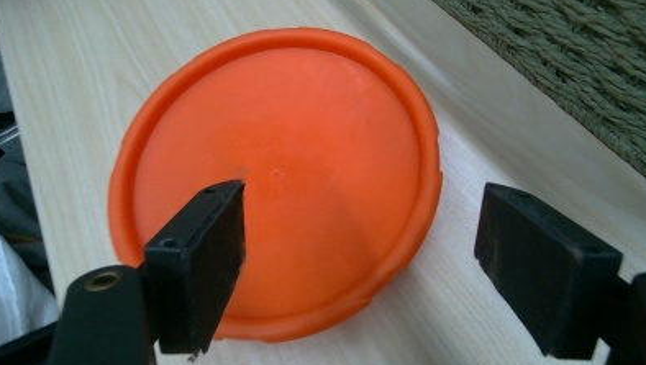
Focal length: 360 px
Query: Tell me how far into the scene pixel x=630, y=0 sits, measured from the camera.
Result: 0.115 m
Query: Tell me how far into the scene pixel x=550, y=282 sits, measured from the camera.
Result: 0.071 m
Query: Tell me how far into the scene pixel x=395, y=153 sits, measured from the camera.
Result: 0.155 m
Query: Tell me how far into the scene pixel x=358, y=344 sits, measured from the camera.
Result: 0.142 m
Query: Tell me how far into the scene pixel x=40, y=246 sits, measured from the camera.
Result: 0.291 m
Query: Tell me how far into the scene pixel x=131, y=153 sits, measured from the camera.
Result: 0.173 m
